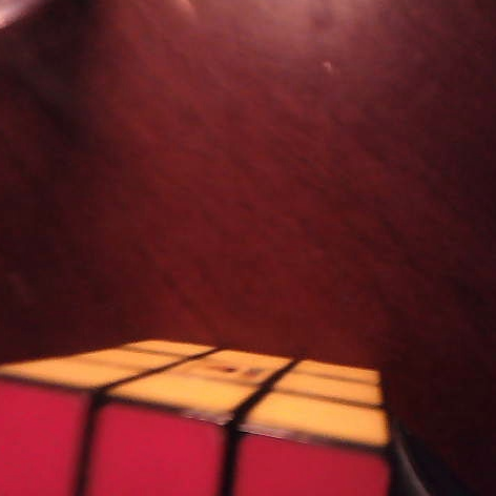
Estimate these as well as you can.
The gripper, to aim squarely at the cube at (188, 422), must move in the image up.
